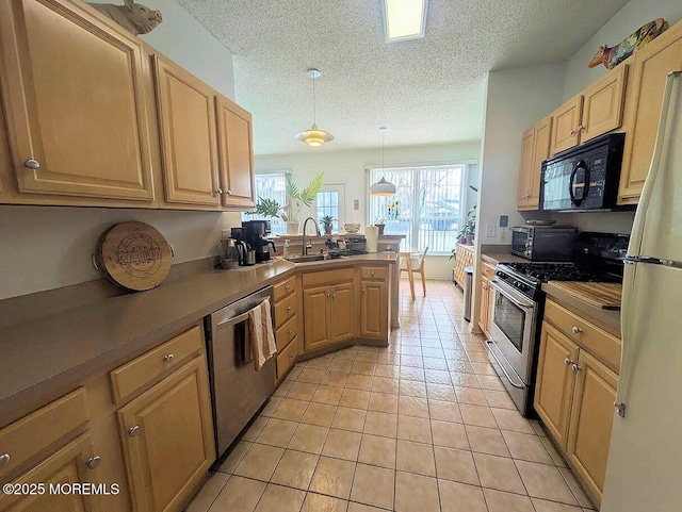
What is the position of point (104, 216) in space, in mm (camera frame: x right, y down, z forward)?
(-1220, -204, 1433)

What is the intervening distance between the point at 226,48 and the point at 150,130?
4.89 ft

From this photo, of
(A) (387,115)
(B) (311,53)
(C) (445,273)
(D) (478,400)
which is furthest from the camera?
(C) (445,273)

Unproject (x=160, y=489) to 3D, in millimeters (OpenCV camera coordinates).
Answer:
(-694, 897, 1065)

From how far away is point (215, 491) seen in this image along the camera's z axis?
1334 mm

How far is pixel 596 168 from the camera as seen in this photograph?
1.66 metres

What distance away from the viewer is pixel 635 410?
3.03ft

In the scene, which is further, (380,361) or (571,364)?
(380,361)

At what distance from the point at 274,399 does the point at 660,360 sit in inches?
78.8

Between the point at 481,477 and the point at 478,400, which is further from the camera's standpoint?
the point at 478,400

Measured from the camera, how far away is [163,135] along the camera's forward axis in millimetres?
1419

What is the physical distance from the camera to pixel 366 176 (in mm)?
5844

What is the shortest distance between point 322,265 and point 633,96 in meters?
2.20

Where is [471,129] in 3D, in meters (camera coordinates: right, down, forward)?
(2.13, -2.07, 4.52)

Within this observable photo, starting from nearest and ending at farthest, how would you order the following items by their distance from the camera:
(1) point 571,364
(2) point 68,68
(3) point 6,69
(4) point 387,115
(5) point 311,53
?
(3) point 6,69 → (2) point 68,68 → (1) point 571,364 → (5) point 311,53 → (4) point 387,115

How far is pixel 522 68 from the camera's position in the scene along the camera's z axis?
8.61 feet

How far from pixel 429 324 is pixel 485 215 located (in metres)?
1.42

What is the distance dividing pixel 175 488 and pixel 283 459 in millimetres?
545

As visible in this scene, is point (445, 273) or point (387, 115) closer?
point (387, 115)

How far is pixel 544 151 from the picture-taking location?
233cm

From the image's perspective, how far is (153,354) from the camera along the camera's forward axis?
1.03 metres

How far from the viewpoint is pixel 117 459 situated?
3.00 ft

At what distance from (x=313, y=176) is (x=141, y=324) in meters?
5.47
